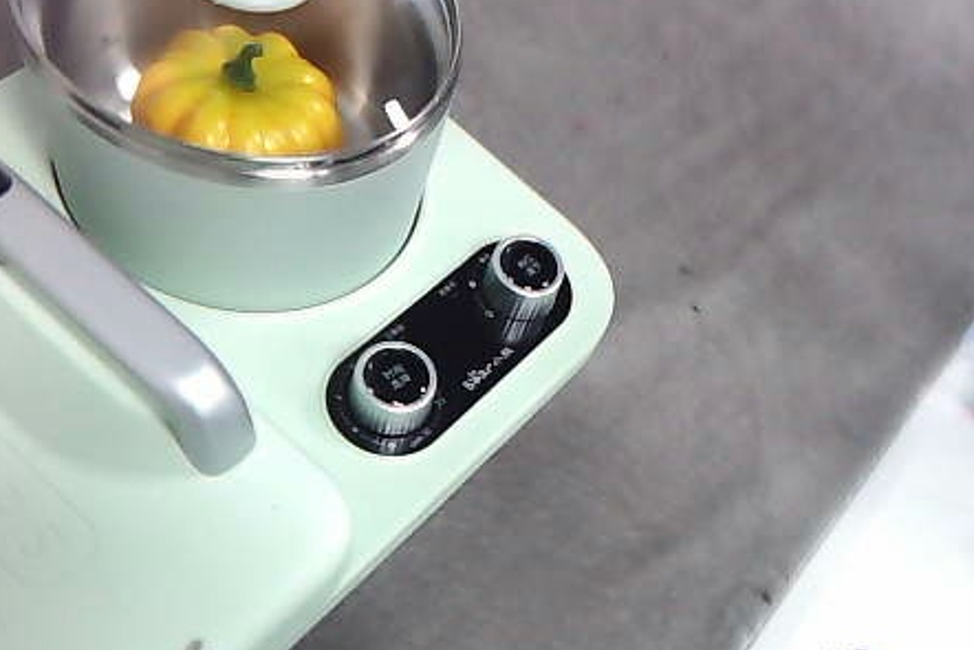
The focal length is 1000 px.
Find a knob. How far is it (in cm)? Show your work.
Position in the image: (393, 391)
Edges: (393, 342), (393, 435)
Span in pixels = 435 - 342 = 93 px
Physical span ≈ 3.7 cm
Depth = focal length × physical span / span in pixels = 1000 × 3.7 / 93 = 39.8 cm
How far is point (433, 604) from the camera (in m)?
0.438
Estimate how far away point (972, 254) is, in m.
0.627
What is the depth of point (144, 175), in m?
0.340
